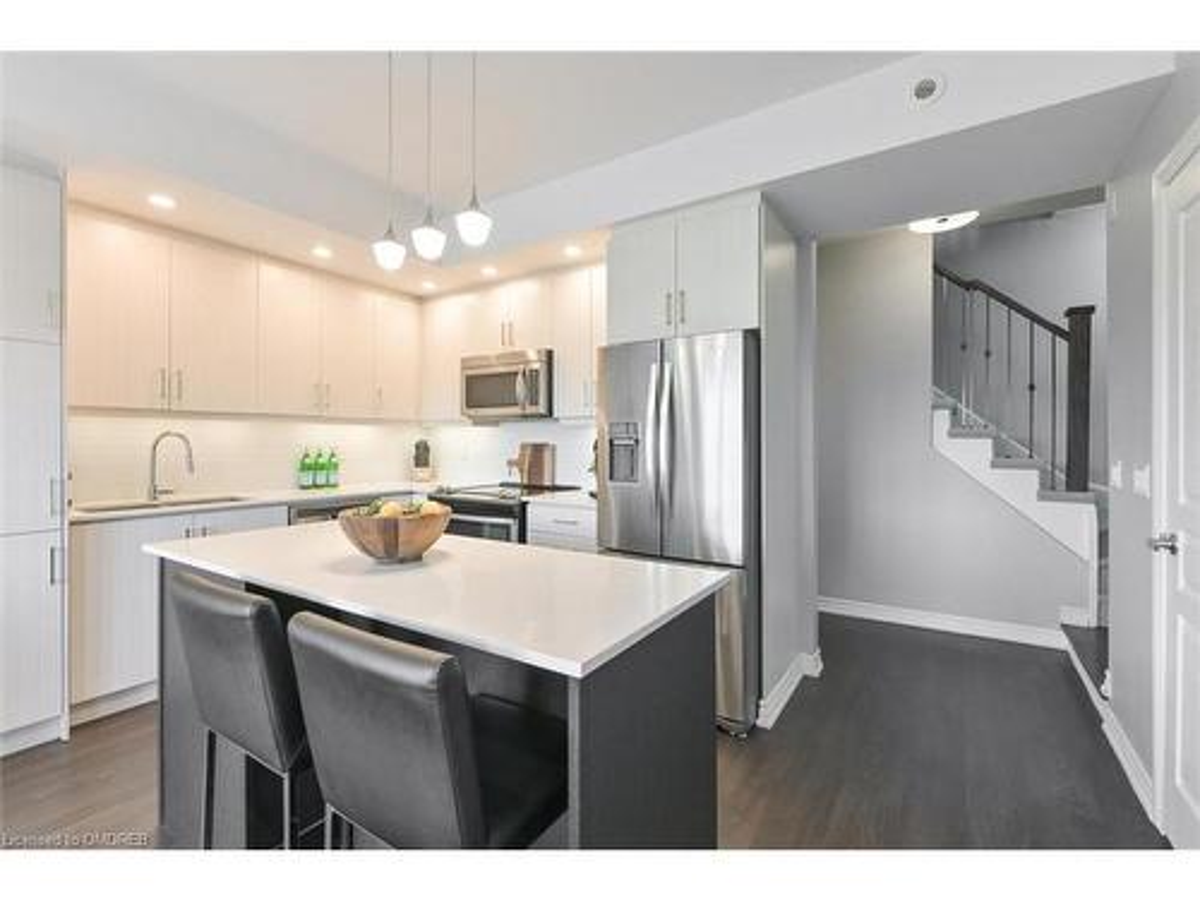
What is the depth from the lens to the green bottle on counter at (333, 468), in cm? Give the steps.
Opposite edges: (333, 449), (332, 487)
Real size across the view ≈ 27.2 cm
Apparent size = √((333 − 332)² + (487 − 449)²) = 38 px
Focal length ≈ 550 px
Depth = focal length × real size ÷ apparent size = 550 × 27.2 ÷ 38 = 393.7 cm
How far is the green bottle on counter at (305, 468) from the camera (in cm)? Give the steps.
Opposite edges: (305, 446), (305, 489)
Real size across the view ≈ 29.0 cm
Apparent size = 489 − 446 = 43 px
Depth = focal length × real size ÷ apparent size = 550 × 29.0 ÷ 43 = 370.9 cm
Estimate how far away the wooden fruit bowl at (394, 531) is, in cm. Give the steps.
Opposite edges: (338, 522), (450, 520)
Real size across the view ≈ 30.3 cm
Apparent size = √((450 − 338)² + (522 − 520)²) = 112 px
Depth = focal length × real size ÷ apparent size = 550 × 30.3 ÷ 112 = 148.8 cm
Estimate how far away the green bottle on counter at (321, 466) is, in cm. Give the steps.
Opposite edges: (321, 450), (320, 487)
Real size across the view ≈ 25.8 cm
Apparent size = √((321 − 320)² + (487 − 450)²) = 37 px
Depth = focal length × real size ÷ apparent size = 550 × 25.8 ÷ 37 = 383.5 cm
